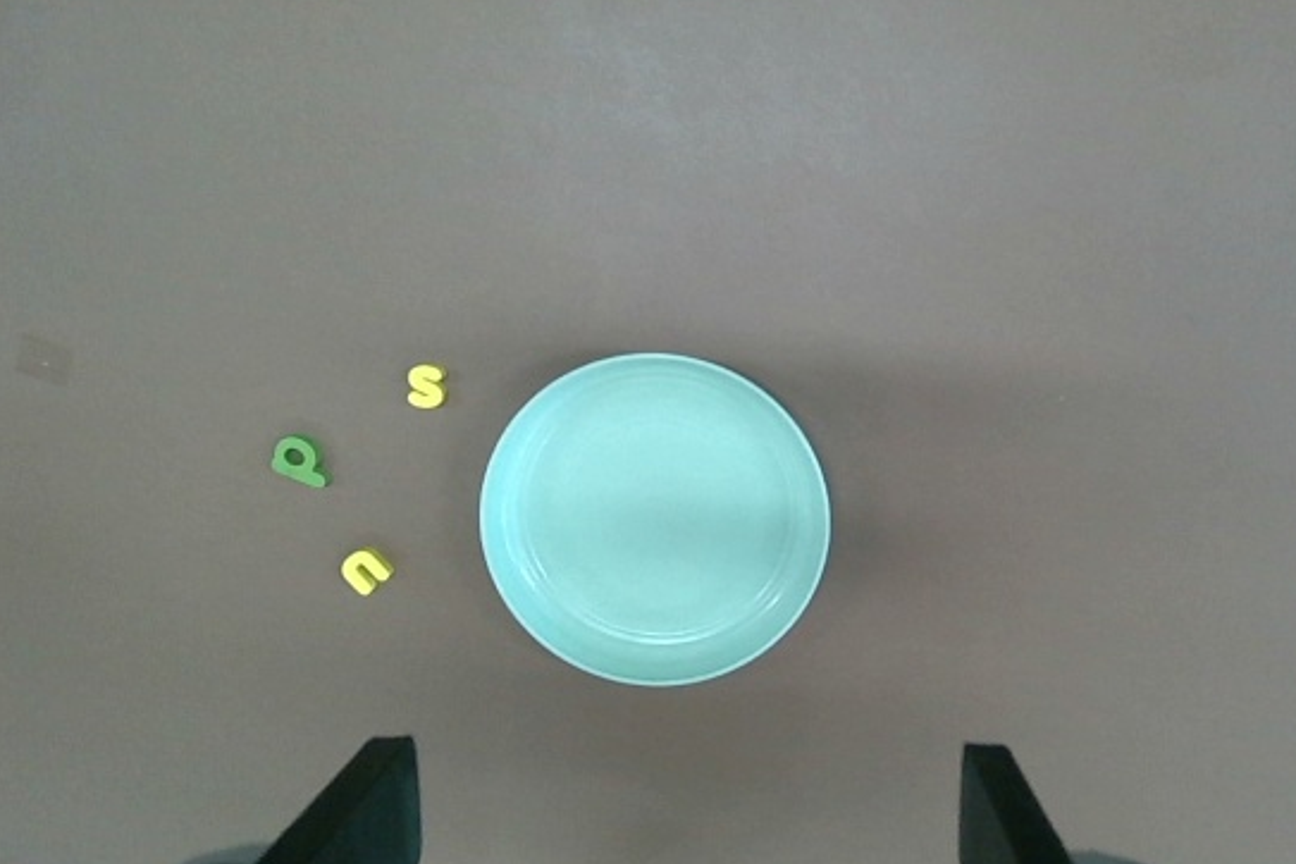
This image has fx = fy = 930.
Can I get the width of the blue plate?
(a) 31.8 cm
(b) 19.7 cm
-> b
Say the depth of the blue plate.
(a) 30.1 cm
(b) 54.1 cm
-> b
